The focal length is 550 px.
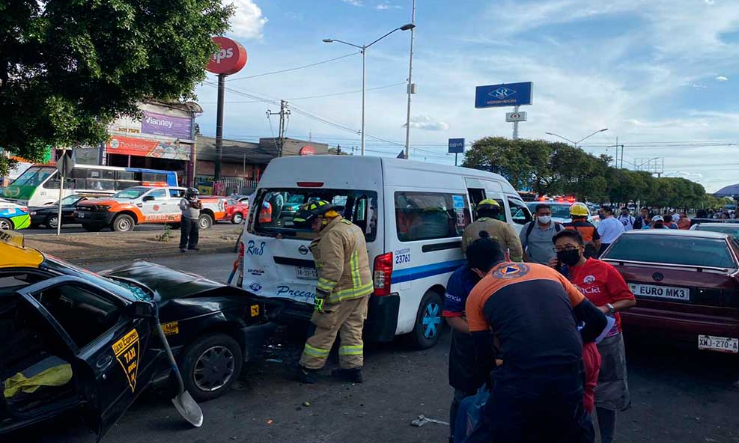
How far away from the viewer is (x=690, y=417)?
4.59 meters

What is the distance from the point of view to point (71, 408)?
321 cm

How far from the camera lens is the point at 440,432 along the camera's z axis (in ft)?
13.6

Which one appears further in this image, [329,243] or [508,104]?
[508,104]

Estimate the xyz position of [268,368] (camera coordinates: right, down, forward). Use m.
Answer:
(-1.00, 1.46, 5.42)

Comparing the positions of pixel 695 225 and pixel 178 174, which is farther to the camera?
pixel 178 174

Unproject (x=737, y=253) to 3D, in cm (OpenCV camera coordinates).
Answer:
(411, 36, 610)

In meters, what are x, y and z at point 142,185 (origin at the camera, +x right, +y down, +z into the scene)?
(-9.69, -1.55, 23.29)

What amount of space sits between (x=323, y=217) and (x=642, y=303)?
3.39 meters

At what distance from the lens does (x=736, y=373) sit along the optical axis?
5750 mm

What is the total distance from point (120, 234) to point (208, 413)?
13906mm

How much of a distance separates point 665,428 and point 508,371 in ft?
9.07

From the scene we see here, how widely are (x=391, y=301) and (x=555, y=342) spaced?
3080 millimetres

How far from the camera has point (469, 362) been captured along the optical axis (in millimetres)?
3153

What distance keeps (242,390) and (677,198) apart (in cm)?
8451

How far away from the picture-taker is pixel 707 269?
5.57 m

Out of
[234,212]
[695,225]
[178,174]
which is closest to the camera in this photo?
[695,225]

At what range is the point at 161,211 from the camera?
20.0 metres

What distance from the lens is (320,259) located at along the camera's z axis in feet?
16.4

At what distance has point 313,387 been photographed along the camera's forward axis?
496cm

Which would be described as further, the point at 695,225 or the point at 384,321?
the point at 695,225

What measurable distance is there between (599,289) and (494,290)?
5.27 feet

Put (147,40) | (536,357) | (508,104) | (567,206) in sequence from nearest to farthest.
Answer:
(536,357)
(147,40)
(567,206)
(508,104)
